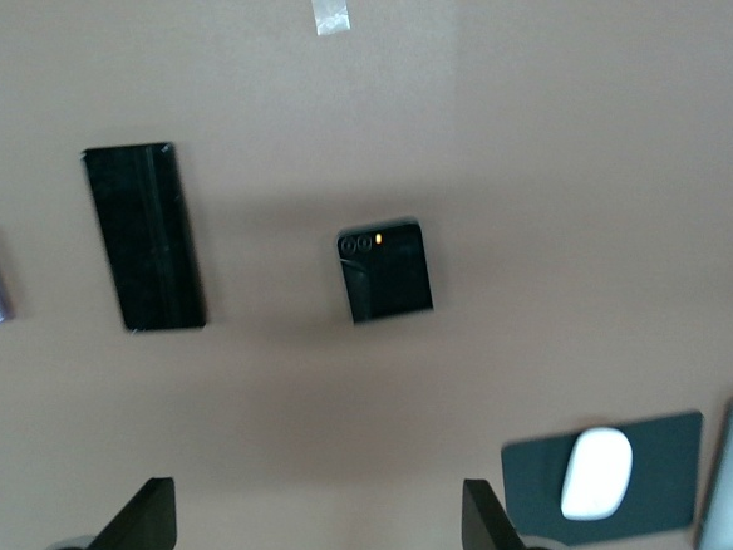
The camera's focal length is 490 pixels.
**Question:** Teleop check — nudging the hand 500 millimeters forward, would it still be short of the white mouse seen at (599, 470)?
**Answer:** no

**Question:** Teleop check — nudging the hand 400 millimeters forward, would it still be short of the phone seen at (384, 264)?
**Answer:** no

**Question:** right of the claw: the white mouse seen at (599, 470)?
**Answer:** yes

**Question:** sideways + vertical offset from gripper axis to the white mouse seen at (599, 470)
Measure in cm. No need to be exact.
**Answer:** right 26 centimeters / down 13 centimeters

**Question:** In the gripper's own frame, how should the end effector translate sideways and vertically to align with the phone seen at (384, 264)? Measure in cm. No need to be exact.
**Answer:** right 4 centimeters / up 8 centimeters

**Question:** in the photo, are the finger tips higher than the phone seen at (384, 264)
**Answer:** no

